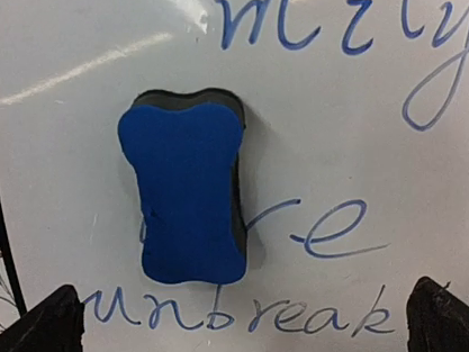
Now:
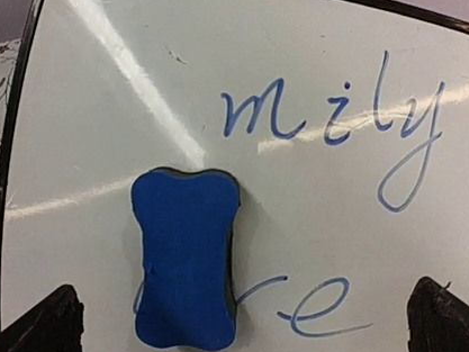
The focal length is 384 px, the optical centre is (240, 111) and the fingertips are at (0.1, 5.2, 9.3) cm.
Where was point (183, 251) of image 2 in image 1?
[183, 192]
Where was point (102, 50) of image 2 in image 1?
out of view
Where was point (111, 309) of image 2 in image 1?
[118, 241]
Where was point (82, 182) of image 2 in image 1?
[67, 114]
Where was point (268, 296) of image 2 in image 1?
[280, 219]
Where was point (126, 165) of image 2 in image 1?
[112, 90]
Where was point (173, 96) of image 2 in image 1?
[158, 5]
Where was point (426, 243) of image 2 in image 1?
[451, 164]
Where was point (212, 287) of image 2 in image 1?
[217, 226]
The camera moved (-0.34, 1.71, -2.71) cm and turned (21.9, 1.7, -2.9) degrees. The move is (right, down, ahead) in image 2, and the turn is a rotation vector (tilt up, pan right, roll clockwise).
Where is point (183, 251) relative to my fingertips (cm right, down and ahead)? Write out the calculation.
Same point in image 1: (183, 192)
Lens distortion: small
Corrected for the turn = (183, 192) rotated by (-21.9, -1.7, 2.9) degrees = (151, 365)
Parallax in y = 365 - 251 = 114 px
Pixels from centre = 365 - 111 = 254 px
Depth = (focal length * move down - pixels from centre * move ahead) / parallax = (384 * 1.71 - 254 * (-2.71)) / 114 = (656.64 - (-688.34)) / 114 = 1344.98 / 114 = 11.8 cm
Right of the camera ≈ -1.8 cm
Down from the camera ≈ 4.5 cm
Offset = (right, down, depth) - fingertips = (-1.8, 4.5, 11.8) - (0.1, 5.2, 9.3) = (-1.9, -0.7, 2.5) cm
If I closed now, would that point be between the fingertips? no
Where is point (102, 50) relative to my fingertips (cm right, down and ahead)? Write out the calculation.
Same point in image 1: out of view, so can't triangulate
Depth by eye ≈ 15.0 cm
Right of the camera ≈ -5.7 cm
Down from the camera ≈ -2.5 cm
Offset = (right, down, depth) - fingertips = (-5.7, -2.5, 15.0) - (0.1, 5.2, 9.3) = (-5.8, -7.7, 5.7) cm
If I closed now, would that point be between the fingertips? no
